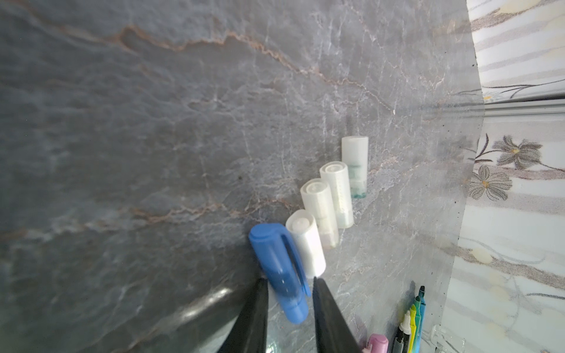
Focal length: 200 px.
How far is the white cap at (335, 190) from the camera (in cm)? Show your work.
Real size ≈ 3.6 cm
Endpoints: (332, 162), (341, 227)
Size in pixels = √((341 - 332)² + (227 - 162)²) = 66 px
Depth = focal length · real size / size in pixels = 200 · 3.6 / 66 = 10.9 cm
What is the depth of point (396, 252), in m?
0.225
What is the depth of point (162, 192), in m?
0.064
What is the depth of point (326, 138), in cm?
11.5
